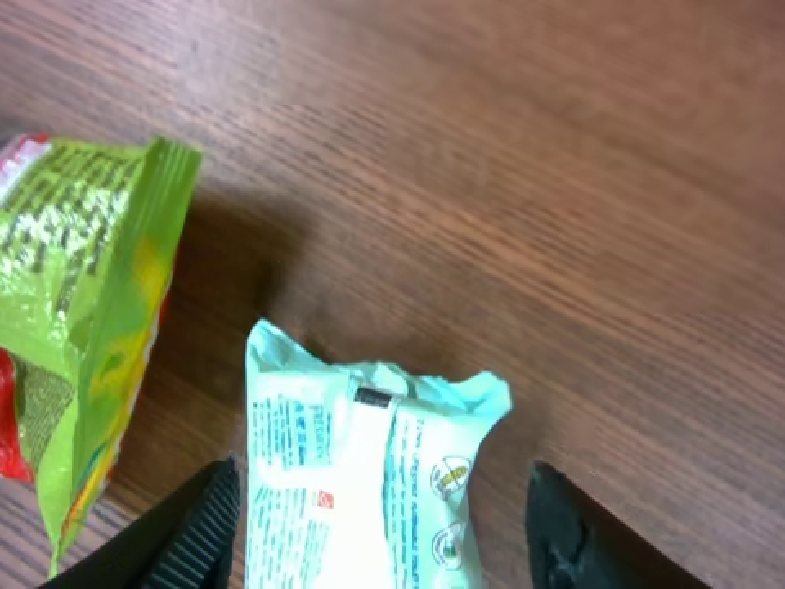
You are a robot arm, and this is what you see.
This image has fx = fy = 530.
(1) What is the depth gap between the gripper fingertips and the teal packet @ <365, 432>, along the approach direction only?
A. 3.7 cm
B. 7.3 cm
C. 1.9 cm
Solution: A
